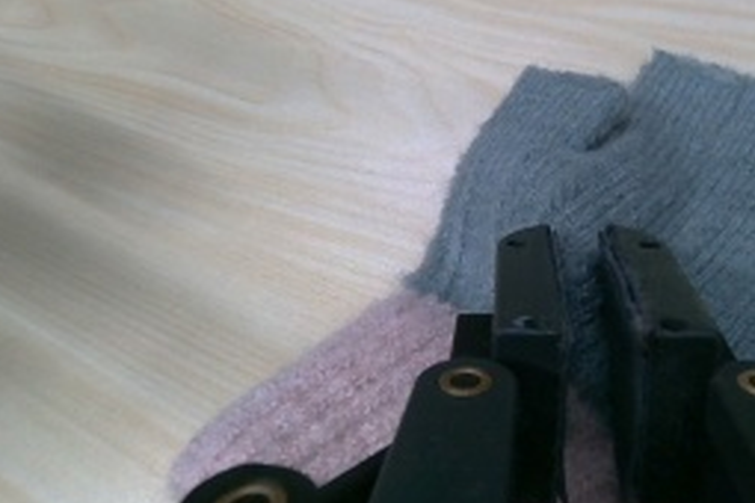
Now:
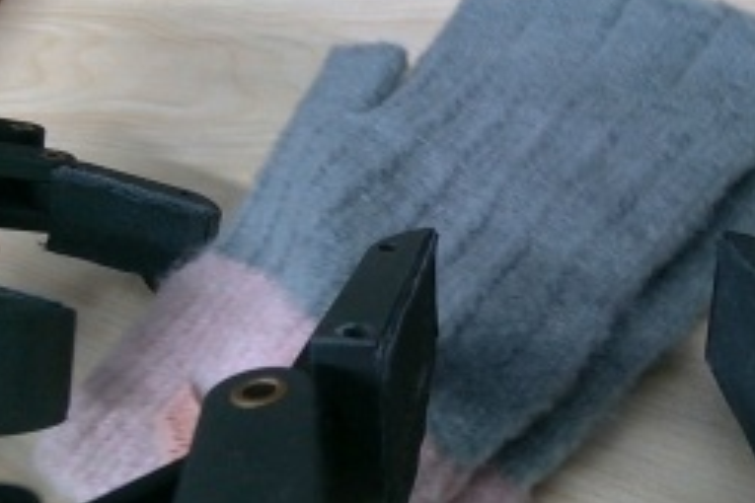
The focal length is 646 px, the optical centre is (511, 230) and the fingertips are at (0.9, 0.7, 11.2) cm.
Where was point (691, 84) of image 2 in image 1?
out of view
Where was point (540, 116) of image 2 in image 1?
out of view
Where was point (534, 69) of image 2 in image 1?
[746, 175]
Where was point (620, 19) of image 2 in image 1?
out of view
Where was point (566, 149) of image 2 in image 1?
out of view
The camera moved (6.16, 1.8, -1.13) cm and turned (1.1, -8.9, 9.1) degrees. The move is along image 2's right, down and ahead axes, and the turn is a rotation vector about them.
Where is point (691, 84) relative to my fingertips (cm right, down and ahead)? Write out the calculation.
Same point in image 1: out of view, so can't triangulate
Depth by eye ≈ 13.6 cm
Right of the camera = (x - centre x) × depth / focal length = (691 - 511) × 13.6 / 646 = 3.8 cm
Down from the camera = (y - centre y) × depth / focal length = (84 - 230) × 13.6 / 646 = -3.1 cm
Offset = (right, down, depth) - fingertips = (3.8, -3.1, 13.6) - (0.9, 0.7, 11.2) = (2.9, -3.8, 2.4) cm
Would closing now pinch that exact spot? no
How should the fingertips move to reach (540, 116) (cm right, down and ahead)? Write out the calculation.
Same point in image 1: out of view, so can't triangulate
Depth by eye ≈ 14.8 cm
Right of the camera = (x - centre x) × depth / focal length = (540 - 511) × 14.8 / 646 = 0.7 cm
Down from the camera = (y - centre y) × depth / focal length = (116 - 230) × 14.8 / 646 = -2.6 cm
Offset = (right, down, depth) - fingertips = (0.7, -2.6, 14.8) - (0.9, 0.7, 11.2) = (-0.2, -3.3, 3.6) cm
Would closing now pinch that exact spot? no
